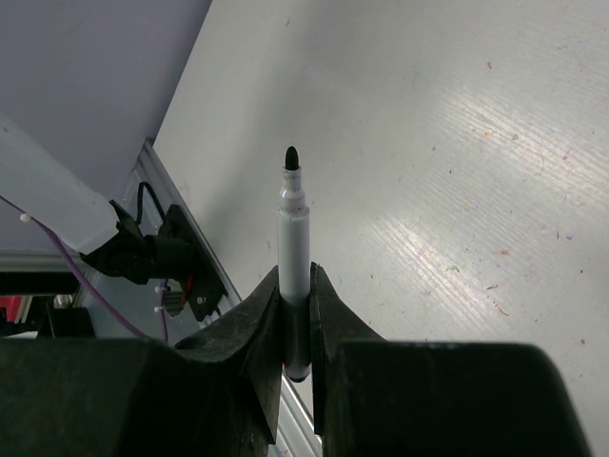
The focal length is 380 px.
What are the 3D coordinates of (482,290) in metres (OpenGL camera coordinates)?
(0.130, -0.049, -0.283)

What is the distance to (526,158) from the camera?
0.888 ft

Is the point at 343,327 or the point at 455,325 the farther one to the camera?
the point at 455,325

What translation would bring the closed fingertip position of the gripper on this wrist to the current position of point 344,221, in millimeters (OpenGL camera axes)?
(39, 24, -230)

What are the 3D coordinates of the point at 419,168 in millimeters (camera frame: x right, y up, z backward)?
(94, 50, -328)

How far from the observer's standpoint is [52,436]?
0.096ft

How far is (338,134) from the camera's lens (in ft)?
1.30

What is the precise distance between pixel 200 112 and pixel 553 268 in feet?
1.75

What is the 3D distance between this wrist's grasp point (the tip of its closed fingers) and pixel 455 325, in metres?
0.20

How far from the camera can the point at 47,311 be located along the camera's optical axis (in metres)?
0.79

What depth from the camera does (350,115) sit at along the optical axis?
0.39 m

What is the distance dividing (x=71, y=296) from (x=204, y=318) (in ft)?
1.94

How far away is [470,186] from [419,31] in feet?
0.51

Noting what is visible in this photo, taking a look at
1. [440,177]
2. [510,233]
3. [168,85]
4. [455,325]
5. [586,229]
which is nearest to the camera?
[586,229]

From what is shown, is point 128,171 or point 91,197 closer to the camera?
point 91,197

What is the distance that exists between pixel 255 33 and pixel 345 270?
0.36m

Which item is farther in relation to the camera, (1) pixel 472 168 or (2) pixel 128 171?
(2) pixel 128 171

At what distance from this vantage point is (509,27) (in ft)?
0.94

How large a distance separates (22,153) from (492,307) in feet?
1.42

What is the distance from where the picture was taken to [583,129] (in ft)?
0.81

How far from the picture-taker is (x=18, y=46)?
53.4 centimetres

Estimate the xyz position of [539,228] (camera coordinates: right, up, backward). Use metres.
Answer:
(0.160, -0.002, -0.261)

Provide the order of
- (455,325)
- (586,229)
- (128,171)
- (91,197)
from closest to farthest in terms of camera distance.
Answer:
(586,229), (455,325), (91,197), (128,171)

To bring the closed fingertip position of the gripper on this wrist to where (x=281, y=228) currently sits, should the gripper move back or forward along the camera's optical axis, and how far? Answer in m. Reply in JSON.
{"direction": "back", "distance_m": 0.050}

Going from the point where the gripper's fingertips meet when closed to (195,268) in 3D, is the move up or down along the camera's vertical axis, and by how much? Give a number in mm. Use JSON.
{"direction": "down", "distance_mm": 42}

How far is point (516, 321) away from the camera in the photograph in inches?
10.45

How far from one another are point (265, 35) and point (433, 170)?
1.059ft
